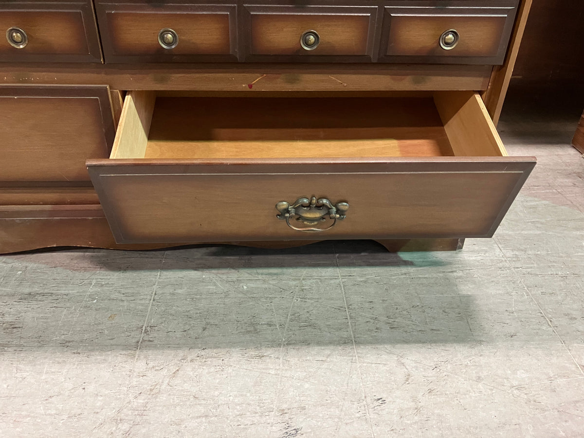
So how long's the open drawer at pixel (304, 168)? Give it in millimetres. End to end, the open drawer at pixel (304, 168) spans about 700 millimetres.
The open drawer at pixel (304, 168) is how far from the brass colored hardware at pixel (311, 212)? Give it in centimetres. The estimated distance from the open drawer at pixel (304, 168) to the brass colored hardware at pixel (311, 212) is 9.1 centimetres.
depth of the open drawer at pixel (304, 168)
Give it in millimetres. The camera is separated from the open drawer at pixel (304, 168) by 1019 millimetres.
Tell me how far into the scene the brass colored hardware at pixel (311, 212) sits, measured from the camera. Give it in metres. The estimated depth of the brass colored hardware at pixel (311, 212) from the camera is 1.082 metres.
